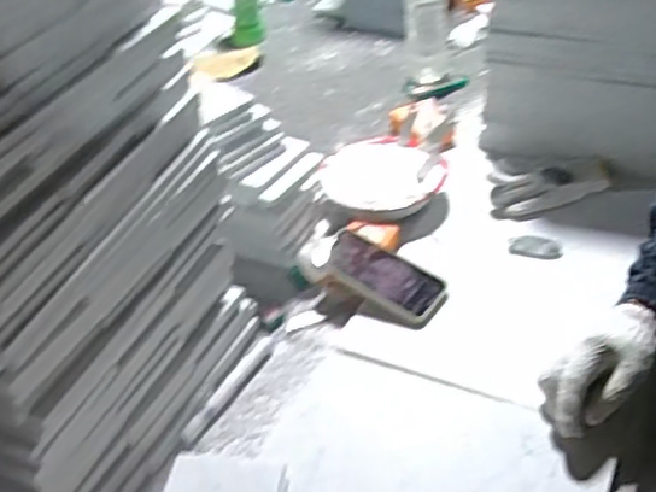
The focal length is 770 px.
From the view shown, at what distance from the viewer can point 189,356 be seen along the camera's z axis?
2.606 feet

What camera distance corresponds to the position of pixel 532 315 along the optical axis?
0.825 metres

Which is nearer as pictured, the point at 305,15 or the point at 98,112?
the point at 98,112

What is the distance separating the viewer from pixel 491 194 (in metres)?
1.024

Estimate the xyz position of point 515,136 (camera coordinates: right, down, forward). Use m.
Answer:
(0.273, -0.159, 1.115)

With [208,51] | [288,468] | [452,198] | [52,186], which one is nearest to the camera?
[52,186]

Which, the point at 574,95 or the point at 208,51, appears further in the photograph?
the point at 208,51

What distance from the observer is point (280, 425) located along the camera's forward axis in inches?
30.56

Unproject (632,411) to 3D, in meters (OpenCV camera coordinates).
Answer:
(0.514, 0.280, 1.280)

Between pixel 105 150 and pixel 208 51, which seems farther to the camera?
pixel 208 51

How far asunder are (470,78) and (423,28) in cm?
12.4

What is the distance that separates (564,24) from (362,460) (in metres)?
0.650

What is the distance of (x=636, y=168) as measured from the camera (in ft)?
3.484

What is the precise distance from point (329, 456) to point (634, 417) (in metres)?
0.755

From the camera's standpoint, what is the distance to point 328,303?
2.944 ft

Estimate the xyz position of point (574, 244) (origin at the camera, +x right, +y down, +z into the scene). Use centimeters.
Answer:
(30.2, -0.2, 93.4)

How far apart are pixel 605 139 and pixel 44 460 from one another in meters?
0.825

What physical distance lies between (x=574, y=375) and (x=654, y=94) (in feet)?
1.640

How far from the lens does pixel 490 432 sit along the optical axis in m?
0.739

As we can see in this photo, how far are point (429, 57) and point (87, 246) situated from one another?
34.61 inches

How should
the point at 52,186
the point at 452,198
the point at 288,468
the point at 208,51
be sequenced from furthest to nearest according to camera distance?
the point at 208,51, the point at 452,198, the point at 288,468, the point at 52,186

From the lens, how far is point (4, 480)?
60.7 cm

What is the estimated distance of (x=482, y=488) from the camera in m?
0.691
